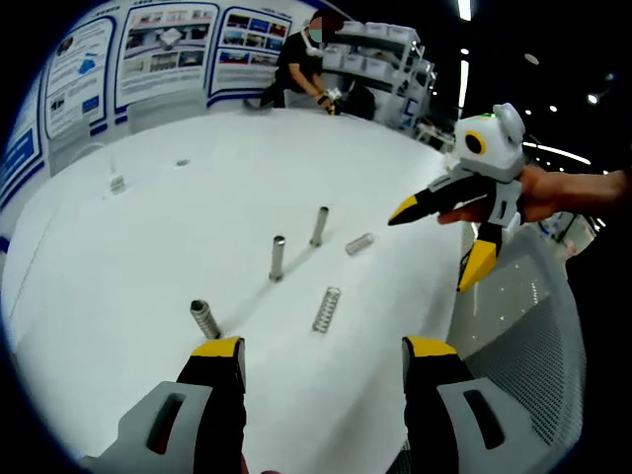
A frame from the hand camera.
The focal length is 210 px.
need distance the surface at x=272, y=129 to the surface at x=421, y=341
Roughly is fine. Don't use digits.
Eighty centimetres.
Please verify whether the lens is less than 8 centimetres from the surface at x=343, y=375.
Nope.
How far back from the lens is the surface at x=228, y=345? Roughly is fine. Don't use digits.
Nine centimetres.
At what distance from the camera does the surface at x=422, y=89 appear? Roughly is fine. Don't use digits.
Two hundred thirty centimetres.
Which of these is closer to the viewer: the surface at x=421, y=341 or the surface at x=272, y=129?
The surface at x=421, y=341.
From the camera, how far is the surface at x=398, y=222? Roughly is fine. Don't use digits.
Twenty-five centimetres.
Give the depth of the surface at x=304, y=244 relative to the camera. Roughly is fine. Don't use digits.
Twenty-eight centimetres.
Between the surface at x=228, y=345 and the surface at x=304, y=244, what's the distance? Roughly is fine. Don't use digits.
Twenty centimetres.
